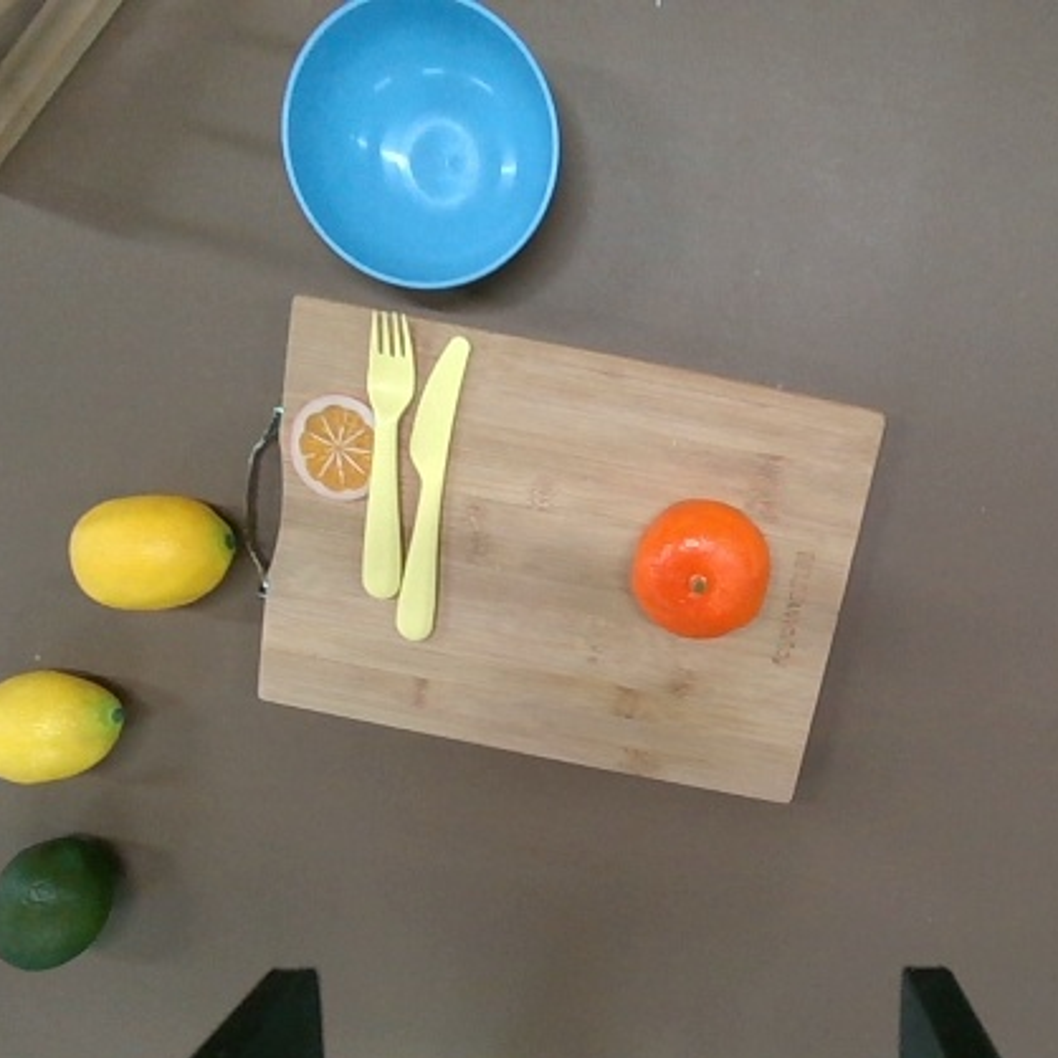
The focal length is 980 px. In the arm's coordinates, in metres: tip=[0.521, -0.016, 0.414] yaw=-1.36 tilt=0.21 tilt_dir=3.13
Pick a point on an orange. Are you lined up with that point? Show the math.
Orange: at (699, 583)
Going straight down, the gripper lands at: (685, 541)
Error right in the picture ≈ 0.007 m
Error up in the picture ≈ -0.021 m
Picture right, in the arm's axes = (cos(yaw), sin(yaw)) = (cos(-1.36), sin(-1.36)) = (0.209, -0.978)
Picture up, in the arm's axes = (-sin(yaw), cos(yaw)) = (0.978, 0.209)
Move = error right * picture right + error up * picture up = 0.007 * (0.209, -0.978) + (-0.021) * (0.978, 0.209) = (-0.019, -0.011) m
Target = tip + move = (0.521, -0.016) + (-0.019, -0.011) = (0.502, -0.027) m
Length of the move = sqrt((-0.019)^2 + (-0.011)^2) = 0.022 m
Lined up (within 0.02 m)? 0.022 >= 0.02, so no
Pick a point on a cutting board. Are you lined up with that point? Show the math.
Cutting board: at (547, 664)
Going straight down, the gripper lands at: (685, 541)
Error right in the picture ≈ -0.084 m
Error up in the picture ≈ -0.083 m
Picture right, in the arm's axes = (cos(yaw), sin(yaw)) = (cos(-1.36), sin(-1.36)) = (0.209, -0.978)
Picture up, in the arm's axes = (-sin(yaw), cos(yaw)) = (0.978, 0.209)
Move = error right * picture right + error up * picture up = -0.084 * (0.209, -0.978) + (-0.083) * (0.978, 0.209) = (-0.099, 0.065) m
Target = tip + move = (0.521, -0.016) + (-0.099, 0.065) = (0.422, 0.049) m
Length of the move = sqrt((-0.099)^2 + 0.065^2) = 0.118 m
Lined up (within 0.02 m)? 0.118 >= 0.02, so no
